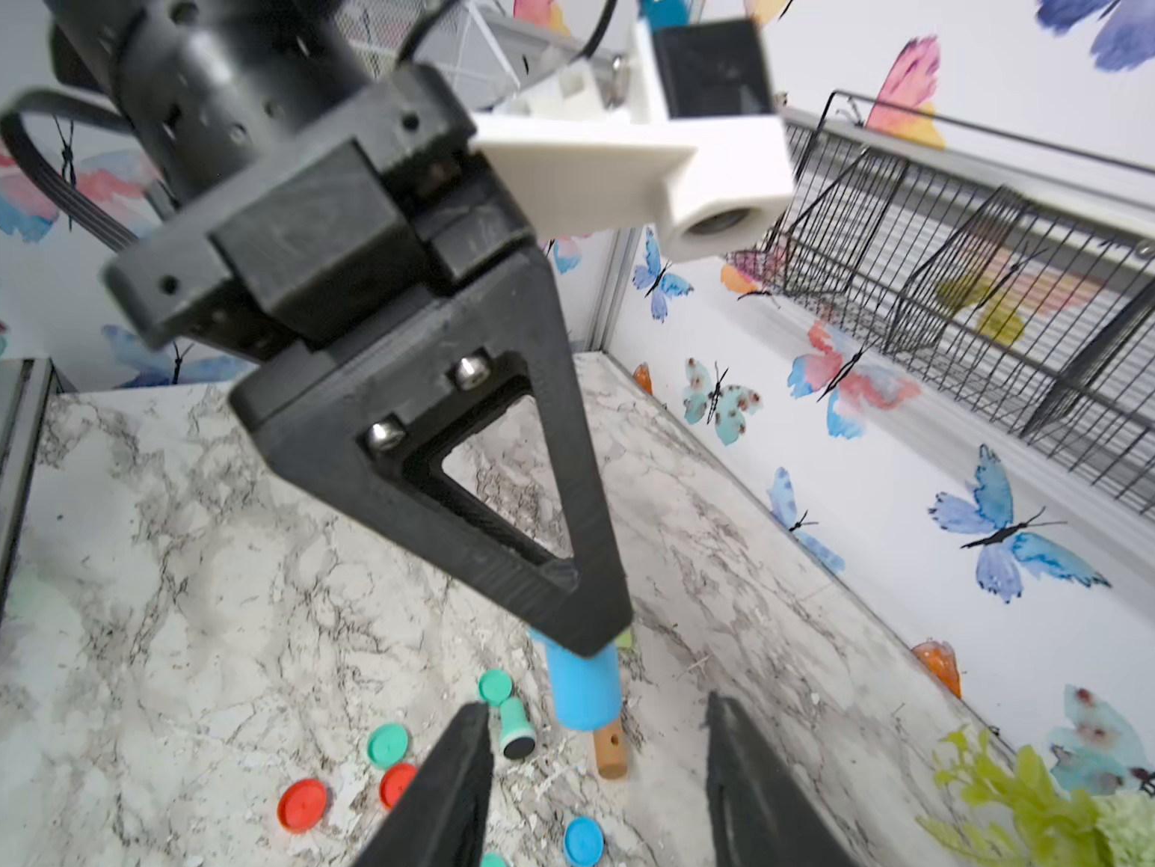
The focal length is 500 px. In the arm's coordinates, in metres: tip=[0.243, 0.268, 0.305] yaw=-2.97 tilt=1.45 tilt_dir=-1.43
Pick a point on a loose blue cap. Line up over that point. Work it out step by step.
Loose blue cap: pixel (584, 842)
Spot straight below the gripper: below the image
Error right in the image ≈ 0.071 m
Error up in the image ≈ 0.090 m
Image right, in the arm's axes = (cos(yaw), sin(yaw)) = (cos(-2.97), sin(-2.97)) = (-0.985, -0.171)
Image up, in the arm's axes = (-sin(yaw), cos(yaw)) = (0.171, -0.985)
Move = error right * image right + error up * image up = 0.071 * (-0.985, -0.171) + 0.090 * (0.171, -0.985) = (-0.055, -0.101) m
New position = tip + move = (0.243, 0.268) + (-0.055, -0.101) = (0.188, 0.167) m
Distance to move = sqrt((-0.055)^2 + (-0.101)^2) = 0.115 m
Lined up before moving (within 0.02 m)? 0.115 >= 0.02, so no
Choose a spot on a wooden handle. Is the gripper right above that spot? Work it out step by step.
Wooden handle: pixel (611, 749)
Spot straight below the gripper: below the image
Error right in the image ≈ 0.083 m
Error up in the image ≈ 0.135 m
Image right, in the arm's axes = (cos(yaw), sin(yaw)) = (cos(-2.97), sin(-2.97)) = (-0.985, -0.171)
Image up, in the arm's axes = (-sin(yaw), cos(yaw)) = (0.171, -0.985)
Move = error right * image right + error up * image up = 0.083 * (-0.985, -0.171) + 0.135 * (0.171, -0.985) = (-0.059, -0.147) m
New position = tip + move = (0.243, 0.268) + (-0.059, -0.147) = (0.184, 0.121) m
Distance to move = sqrt((-0.059)^2 + (-0.147)^2) = 0.158 m
Lined up (within 0.02 m)? 0.158 >= 0.02, so no
